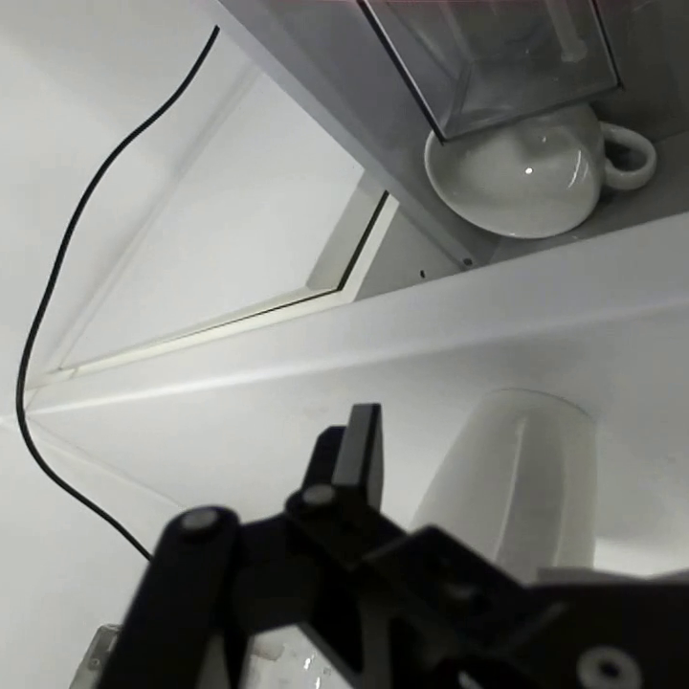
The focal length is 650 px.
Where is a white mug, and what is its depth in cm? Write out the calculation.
Location: (521, 175)
Endpoints: (438, 195), (654, 153)
Apparent span = sqrt((654 - 438)^2 + (195 - 153)^2) = 220 px
Physical span ≈ 12.0 cm
Depth = focal length * physical span / apparent span = 650 * 12.0 / 220 = 35.5 cm
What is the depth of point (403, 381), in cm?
27.5
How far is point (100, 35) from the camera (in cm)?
85.3
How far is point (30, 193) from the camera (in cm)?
80.1
